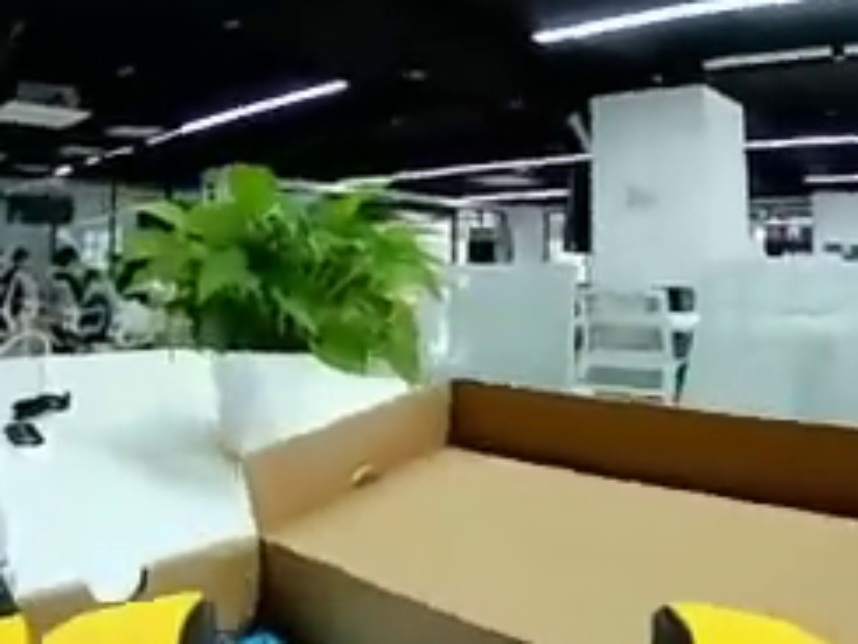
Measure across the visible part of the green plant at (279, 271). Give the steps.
Real size ~ 18.1 cm
Edges: (267, 351), (293, 189)
Size in pixels = sqrt((293 - 267)**2 + (351 - 189)**2) = 164 px
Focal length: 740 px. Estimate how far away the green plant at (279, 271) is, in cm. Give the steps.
Depth = focal length * real size / size in pixels = 740 * 18.1 / 164 = 81.7 cm
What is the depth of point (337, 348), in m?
0.774
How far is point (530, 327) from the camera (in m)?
1.937
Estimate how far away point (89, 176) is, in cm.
531.0
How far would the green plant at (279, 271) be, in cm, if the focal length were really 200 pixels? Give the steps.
Depth = focal length * real size / size in pixels = 200 * 18.1 / 164 = 22.1 cm
